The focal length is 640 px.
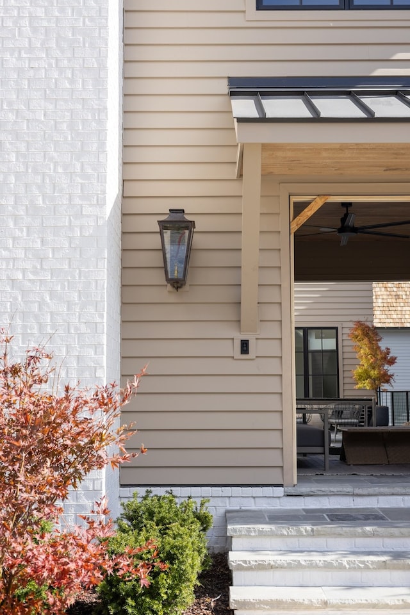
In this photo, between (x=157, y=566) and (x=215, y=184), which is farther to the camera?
(x=215, y=184)

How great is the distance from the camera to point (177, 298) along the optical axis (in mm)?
5246

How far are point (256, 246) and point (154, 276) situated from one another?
3.00ft

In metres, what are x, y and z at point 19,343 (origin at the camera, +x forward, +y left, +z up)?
(4.52, 1.31, -0.25)

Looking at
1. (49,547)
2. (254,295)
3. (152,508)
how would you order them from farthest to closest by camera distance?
(254,295)
(152,508)
(49,547)

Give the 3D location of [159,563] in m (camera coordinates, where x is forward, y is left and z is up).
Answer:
(3.49, 0.25, -1.39)

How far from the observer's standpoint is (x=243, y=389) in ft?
16.9

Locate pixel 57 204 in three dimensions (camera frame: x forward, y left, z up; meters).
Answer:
(4.60, 1.05, 0.74)

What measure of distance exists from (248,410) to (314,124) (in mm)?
2243

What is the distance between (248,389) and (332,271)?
15.2 feet

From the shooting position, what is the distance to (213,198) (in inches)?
209

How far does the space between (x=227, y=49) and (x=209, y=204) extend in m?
1.33

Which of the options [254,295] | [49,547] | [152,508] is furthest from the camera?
[254,295]

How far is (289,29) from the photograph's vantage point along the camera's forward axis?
5.43m

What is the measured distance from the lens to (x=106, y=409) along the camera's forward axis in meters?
3.20

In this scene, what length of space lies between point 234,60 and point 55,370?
9.77 feet

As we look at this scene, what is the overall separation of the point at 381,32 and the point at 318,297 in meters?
8.48

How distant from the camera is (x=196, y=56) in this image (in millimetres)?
5395

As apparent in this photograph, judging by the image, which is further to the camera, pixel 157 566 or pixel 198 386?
pixel 198 386

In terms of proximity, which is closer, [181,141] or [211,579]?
[211,579]

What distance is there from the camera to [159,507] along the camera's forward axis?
4.27 metres

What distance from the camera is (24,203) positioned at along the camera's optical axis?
4.61 m

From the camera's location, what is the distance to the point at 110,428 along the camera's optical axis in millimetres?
4805
